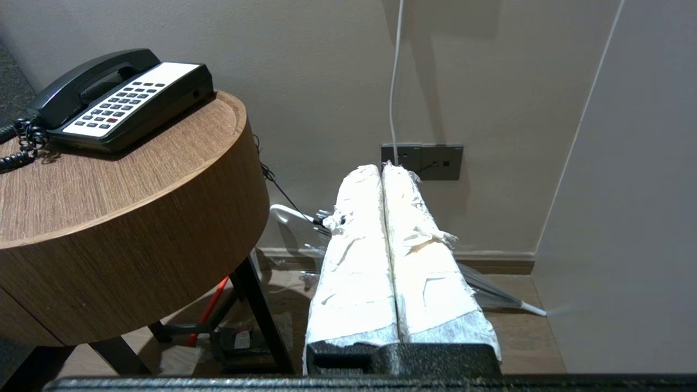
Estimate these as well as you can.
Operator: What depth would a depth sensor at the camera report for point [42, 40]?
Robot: 0.654 metres.
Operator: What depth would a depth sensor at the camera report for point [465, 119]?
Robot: 0.698 metres.
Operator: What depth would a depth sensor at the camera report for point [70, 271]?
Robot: 0.330 metres.
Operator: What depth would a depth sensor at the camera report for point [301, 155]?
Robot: 0.788 metres.
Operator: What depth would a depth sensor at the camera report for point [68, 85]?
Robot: 0.461 metres.
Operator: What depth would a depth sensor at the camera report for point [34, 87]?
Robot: 0.720 metres.
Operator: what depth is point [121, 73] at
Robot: 0.530 metres.
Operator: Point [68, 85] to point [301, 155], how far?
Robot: 0.426 metres.
